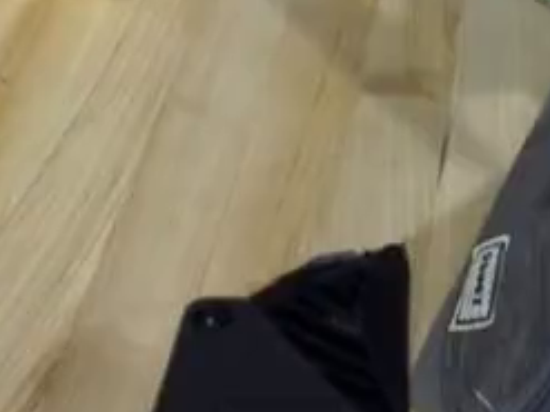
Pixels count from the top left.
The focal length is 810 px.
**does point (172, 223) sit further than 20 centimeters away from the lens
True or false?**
True.

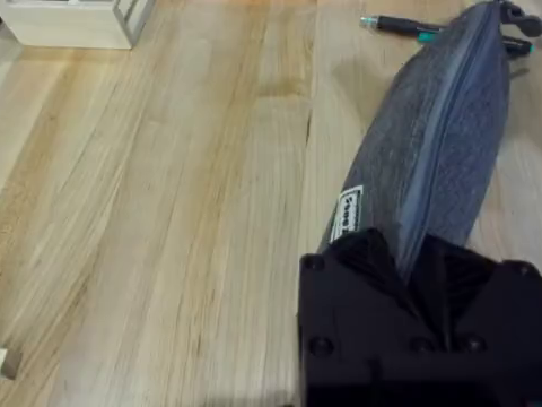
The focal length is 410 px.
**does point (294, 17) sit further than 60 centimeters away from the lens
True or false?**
False.

